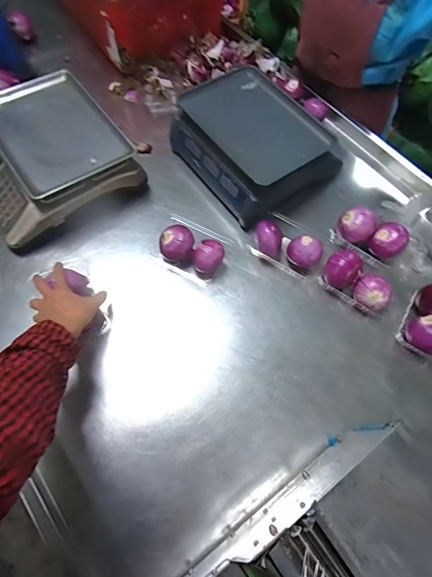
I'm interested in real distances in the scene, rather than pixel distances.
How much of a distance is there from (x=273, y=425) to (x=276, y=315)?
0.715ft

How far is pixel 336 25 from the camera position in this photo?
2.702 feet

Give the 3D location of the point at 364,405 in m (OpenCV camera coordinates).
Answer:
(0.290, 0.229, 0.641)

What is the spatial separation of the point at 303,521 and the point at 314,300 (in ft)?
1.378

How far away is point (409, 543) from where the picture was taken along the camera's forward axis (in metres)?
0.405

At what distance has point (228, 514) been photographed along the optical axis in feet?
1.820

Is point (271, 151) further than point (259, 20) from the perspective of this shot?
No

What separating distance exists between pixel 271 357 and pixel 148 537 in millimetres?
371

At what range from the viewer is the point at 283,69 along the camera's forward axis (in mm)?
1034

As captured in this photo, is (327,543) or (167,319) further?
(167,319)

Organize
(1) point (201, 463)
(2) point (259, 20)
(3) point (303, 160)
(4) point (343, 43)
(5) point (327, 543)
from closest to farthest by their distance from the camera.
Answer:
(5) point (327, 543), (1) point (201, 463), (3) point (303, 160), (4) point (343, 43), (2) point (259, 20)

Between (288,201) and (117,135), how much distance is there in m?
0.428

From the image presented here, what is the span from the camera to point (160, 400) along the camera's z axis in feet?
2.272

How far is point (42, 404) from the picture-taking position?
1.350ft

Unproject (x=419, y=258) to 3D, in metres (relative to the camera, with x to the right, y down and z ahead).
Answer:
(0.460, -0.066, 0.743)

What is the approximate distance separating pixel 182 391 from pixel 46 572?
0.980m

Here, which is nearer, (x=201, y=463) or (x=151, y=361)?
(x=201, y=463)

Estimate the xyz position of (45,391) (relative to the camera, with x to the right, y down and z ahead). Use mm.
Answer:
(-219, 133, 424)

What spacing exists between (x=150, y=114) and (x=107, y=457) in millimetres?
880

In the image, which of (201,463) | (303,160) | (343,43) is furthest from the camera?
(343,43)

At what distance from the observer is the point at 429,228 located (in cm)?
74.1

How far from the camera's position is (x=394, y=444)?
0.455 meters

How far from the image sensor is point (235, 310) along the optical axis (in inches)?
27.87
